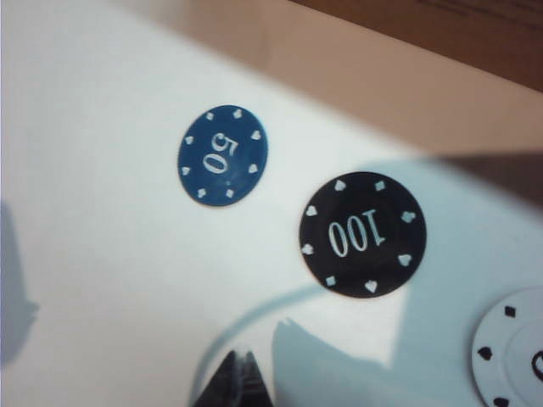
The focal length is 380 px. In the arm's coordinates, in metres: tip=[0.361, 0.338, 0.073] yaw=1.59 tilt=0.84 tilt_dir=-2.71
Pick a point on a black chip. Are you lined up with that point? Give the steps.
Black chip: pixel (362, 228)
Going straight down, the gripper lands at: (291, 336)
Error right in the picture ≈ 0.025 m
Error up in the picture ≈ 0.034 m
Picture right, in the arm's axes = (cos(yaw), sin(yaw)) = (cos(1.59), sin(1.59)) = (-0.019, 1.000)
Picture up, in the arm's axes = (-sin(yaw), cos(yaw)) = (-1.000, -0.019)
Move = error right · picture right + error up · picture up = 0.025 · (-0.019, 1.000) + 0.034 · (-1.000, -0.019) = (-0.034, 0.024) m
New position = tip + move = (0.361, 0.338) + (-0.034, 0.024) = (0.327, 0.362) m
Distance to move = √((-0.034)² + 0.024²) = 0.042 m
Lined up (within 0.02 m)? 0.042 ≥ 0.02, so no
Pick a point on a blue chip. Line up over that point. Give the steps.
Blue chip: pixel (223, 152)
Going straight down, the gripper lands at: (291, 336)
Error right in the picture ≈ -0.027 m
Error up in the picture ≈ 0.065 m
Picture right, in the arm's axes = (cos(yaw), sin(yaw)) = (cos(1.59), sin(1.59)) = (-0.019, 1.000)
Picture up, in the arm's axes = (-sin(yaw), cos(yaw)) = (-1.000, -0.019)
Move = error right · picture right + error up · picture up = -0.027 · (-0.019, 1.000) + 0.065 · (-1.000, -0.019) = (-0.064, -0.028) m
New position = tip + move = (0.361, 0.338) + (-0.064, -0.028) = (0.297, 0.310) m
Distance to move = √((-0.064)² + (-0.028)²) = 0.070 m
Lined up already (within 0.02 m)? 0.070 ≥ 0.02, so no
